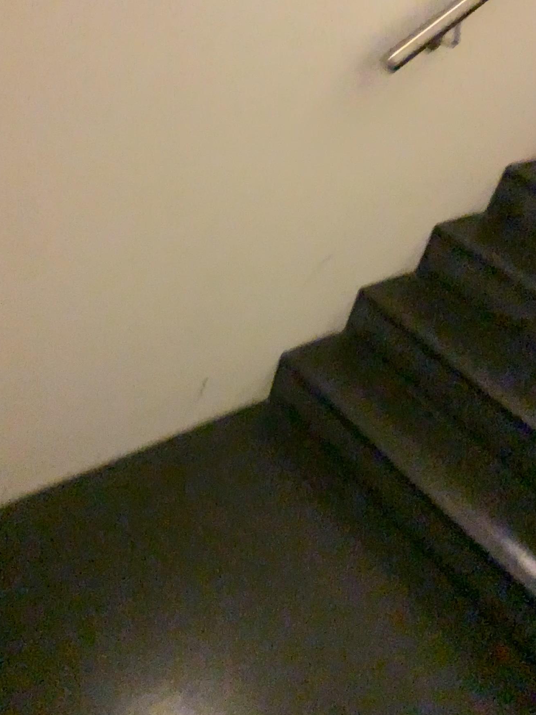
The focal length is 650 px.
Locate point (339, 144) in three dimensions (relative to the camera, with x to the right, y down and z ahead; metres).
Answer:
(0.16, -0.49, 1.47)

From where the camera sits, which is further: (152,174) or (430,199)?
(430,199)

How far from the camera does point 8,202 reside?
105cm

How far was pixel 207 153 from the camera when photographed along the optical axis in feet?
4.09

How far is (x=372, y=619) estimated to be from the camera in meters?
1.49

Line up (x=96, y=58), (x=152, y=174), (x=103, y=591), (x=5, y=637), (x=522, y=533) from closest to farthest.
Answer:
(x=96, y=58) < (x=152, y=174) < (x=5, y=637) < (x=103, y=591) < (x=522, y=533)

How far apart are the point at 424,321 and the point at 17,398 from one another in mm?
1100

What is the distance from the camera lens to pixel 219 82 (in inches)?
45.6

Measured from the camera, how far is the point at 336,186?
1.57 metres

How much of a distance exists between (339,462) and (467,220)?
0.89 meters

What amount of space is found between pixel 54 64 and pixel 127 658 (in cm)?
109

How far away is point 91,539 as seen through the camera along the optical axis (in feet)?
4.85

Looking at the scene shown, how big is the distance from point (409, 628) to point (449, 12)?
1.33m

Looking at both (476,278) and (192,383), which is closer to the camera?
(192,383)

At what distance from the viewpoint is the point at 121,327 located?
1.41 m

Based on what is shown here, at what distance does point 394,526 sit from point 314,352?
553mm

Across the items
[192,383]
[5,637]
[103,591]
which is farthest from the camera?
[192,383]

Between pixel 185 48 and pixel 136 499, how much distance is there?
1017 millimetres

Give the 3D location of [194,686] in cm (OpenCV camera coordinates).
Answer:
(-14, 64, 129)

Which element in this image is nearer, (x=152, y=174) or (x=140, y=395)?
(x=152, y=174)

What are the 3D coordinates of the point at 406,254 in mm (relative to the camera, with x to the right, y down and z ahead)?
(428, -319, 1998)

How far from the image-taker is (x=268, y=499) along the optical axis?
1673 mm

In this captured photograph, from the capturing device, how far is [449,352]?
5.91 ft
